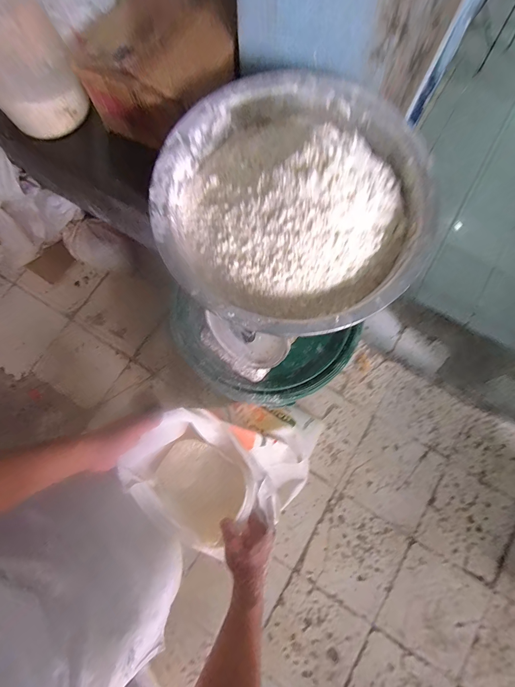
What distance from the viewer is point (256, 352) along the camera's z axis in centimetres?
63.7

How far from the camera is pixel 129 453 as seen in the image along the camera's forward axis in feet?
1.668

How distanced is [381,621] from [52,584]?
1100mm

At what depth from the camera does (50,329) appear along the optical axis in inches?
51.31

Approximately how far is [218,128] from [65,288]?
1.172 meters

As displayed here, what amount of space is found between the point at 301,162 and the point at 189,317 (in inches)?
17.74

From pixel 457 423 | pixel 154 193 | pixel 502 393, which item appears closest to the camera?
pixel 154 193

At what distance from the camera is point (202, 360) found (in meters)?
0.706

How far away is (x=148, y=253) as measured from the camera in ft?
4.197

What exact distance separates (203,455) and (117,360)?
77.8 cm

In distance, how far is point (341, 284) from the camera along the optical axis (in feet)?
1.268

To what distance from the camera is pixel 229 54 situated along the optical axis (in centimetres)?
47.2

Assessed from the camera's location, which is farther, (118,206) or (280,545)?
(280,545)

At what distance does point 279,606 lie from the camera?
105.0cm

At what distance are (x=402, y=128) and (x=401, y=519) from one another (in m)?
1.191

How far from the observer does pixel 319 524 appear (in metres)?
1.111

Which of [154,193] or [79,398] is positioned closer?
[154,193]

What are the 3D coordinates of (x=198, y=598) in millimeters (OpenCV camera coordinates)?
(-208, 898, 1120)

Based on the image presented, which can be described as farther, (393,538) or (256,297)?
(393,538)

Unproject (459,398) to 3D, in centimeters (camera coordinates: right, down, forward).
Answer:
(77.5, 21.1, 122.3)

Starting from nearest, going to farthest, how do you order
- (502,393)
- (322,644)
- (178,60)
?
(178,60) < (322,644) < (502,393)

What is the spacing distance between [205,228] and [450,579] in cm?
136.3

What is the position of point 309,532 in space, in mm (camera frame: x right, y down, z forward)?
(180, 656, 1108)
